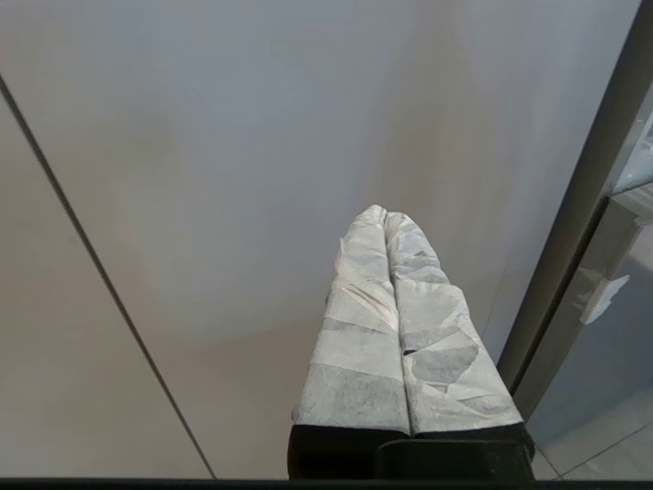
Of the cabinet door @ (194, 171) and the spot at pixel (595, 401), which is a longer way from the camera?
The spot at pixel (595, 401)
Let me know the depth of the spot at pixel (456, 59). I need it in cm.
36.6 centimetres
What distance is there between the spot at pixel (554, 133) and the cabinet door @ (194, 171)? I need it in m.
0.380 metres
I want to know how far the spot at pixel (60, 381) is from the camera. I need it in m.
0.437 metres
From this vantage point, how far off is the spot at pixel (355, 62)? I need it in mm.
336 millimetres
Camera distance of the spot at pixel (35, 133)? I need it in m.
0.291 metres
